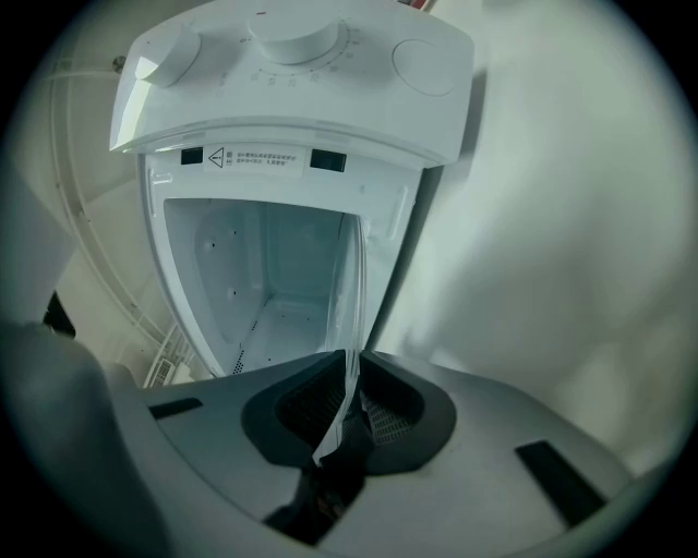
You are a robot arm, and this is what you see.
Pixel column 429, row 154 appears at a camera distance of 7.2 centimetres.
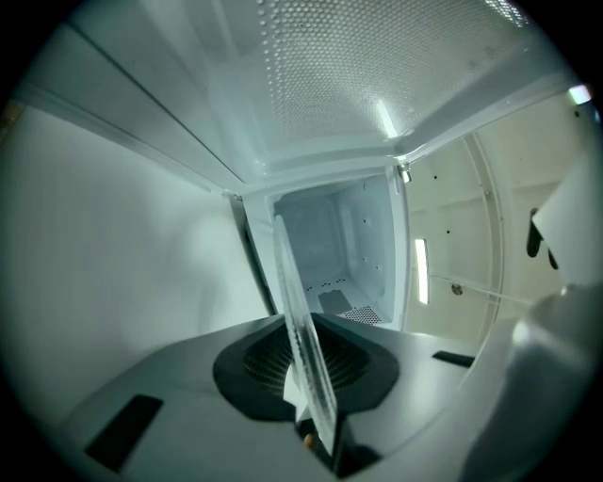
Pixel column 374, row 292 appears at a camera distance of 31.0 centimetres.
